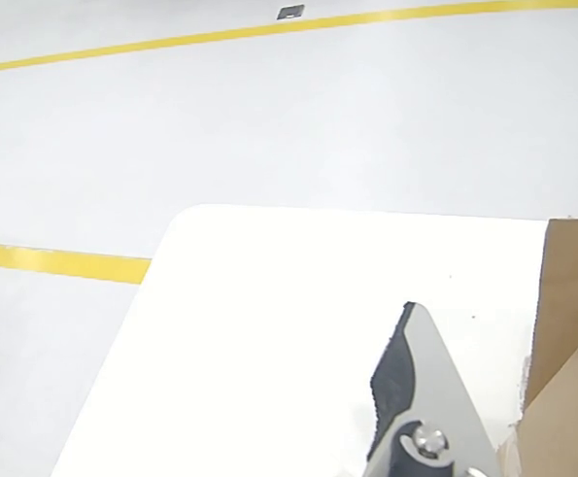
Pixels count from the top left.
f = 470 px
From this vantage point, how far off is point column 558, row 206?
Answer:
Estimated at 143.1 cm.
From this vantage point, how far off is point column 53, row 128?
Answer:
Estimated at 200.7 cm.
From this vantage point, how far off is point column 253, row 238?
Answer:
Estimated at 63.2 cm.
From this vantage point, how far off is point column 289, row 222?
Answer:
Estimated at 64.2 cm.
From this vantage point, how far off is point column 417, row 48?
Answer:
Estimated at 201.0 cm.
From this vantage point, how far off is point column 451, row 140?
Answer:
Estimated at 164.6 cm.
